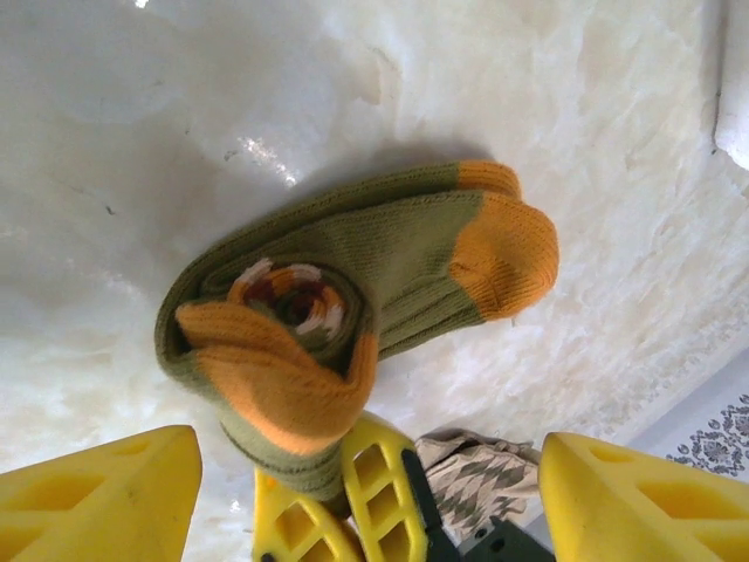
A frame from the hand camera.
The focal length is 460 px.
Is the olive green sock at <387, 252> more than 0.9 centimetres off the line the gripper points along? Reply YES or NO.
YES
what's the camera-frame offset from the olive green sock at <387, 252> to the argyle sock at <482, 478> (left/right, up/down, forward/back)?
8.5 centimetres right, 16.2 centimetres down, 21.9 centimetres forward
